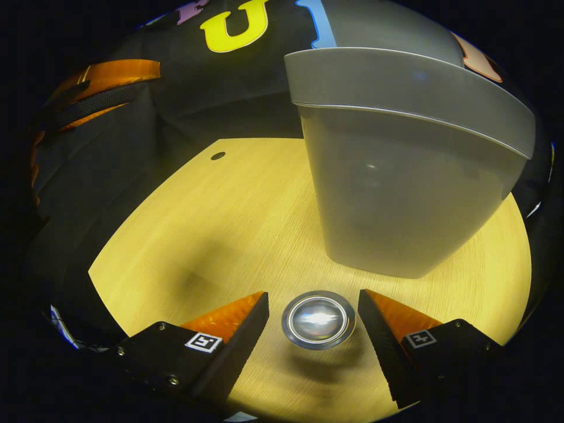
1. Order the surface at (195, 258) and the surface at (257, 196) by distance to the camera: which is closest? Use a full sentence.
Weighing the surface at (195, 258) against the surface at (257, 196) for camera distance, the nearer is the surface at (195, 258).
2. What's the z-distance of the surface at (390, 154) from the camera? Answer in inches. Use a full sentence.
In camera coordinates, the surface at (390, 154) has a depth of 3.8 inches.
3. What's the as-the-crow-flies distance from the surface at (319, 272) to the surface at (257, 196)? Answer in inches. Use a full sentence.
From the surface at (319, 272) to the surface at (257, 196) it is 9.0 inches.
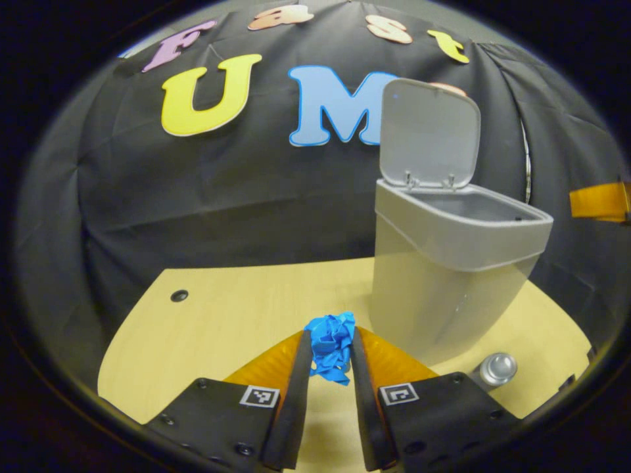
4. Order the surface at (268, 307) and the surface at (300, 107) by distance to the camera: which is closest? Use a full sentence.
Weighing the surface at (268, 307) against the surface at (300, 107) for camera distance, the nearer is the surface at (268, 307).
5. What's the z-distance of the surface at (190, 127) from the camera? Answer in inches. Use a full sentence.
In camera coordinates, the surface at (190, 127) has a depth of 18.7 inches.
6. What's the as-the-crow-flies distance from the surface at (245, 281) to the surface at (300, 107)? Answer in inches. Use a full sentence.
From the surface at (245, 281) to the surface at (300, 107) it is 23.2 inches.
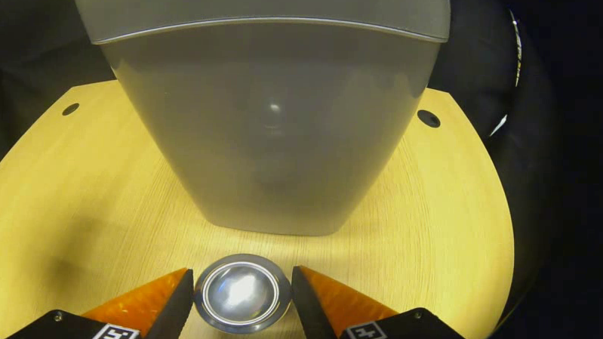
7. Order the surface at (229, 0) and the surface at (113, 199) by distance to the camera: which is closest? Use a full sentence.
Weighing the surface at (229, 0) against the surface at (113, 199) for camera distance, the nearer is the surface at (229, 0).
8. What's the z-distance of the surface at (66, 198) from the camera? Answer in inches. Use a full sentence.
In camera coordinates, the surface at (66, 198) has a depth of 9.4 inches.
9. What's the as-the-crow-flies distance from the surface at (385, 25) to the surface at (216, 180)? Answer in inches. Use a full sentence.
From the surface at (385, 25) to the surface at (216, 180) it is 6.3 inches.
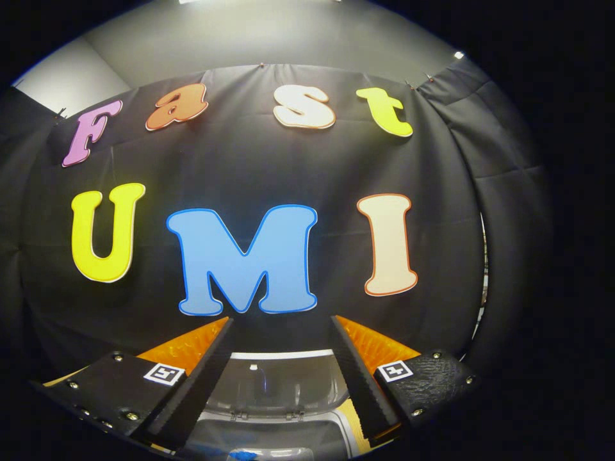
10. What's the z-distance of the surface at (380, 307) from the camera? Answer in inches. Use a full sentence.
In camera coordinates, the surface at (380, 307) has a depth of 18.2 inches.
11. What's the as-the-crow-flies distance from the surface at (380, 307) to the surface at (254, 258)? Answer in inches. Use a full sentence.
From the surface at (380, 307) to the surface at (254, 258) it is 13.3 inches.
